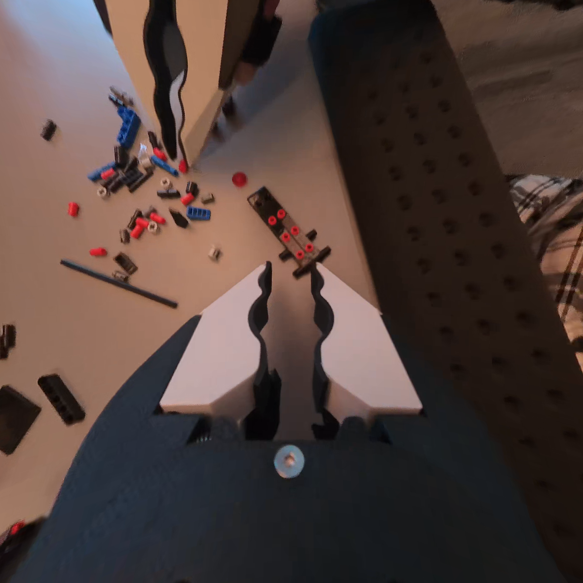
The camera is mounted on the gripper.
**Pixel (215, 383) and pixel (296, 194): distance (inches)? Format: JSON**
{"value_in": 6.2}

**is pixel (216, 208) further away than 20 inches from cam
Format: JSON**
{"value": false}

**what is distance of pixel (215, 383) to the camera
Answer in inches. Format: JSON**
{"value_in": 2.7}

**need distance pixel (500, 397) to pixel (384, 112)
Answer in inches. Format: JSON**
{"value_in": 7.7}

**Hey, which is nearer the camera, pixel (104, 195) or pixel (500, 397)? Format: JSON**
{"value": "pixel (500, 397)"}

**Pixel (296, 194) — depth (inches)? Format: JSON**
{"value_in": 7.3}

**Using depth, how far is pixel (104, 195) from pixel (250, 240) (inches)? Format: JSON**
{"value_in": 4.7}

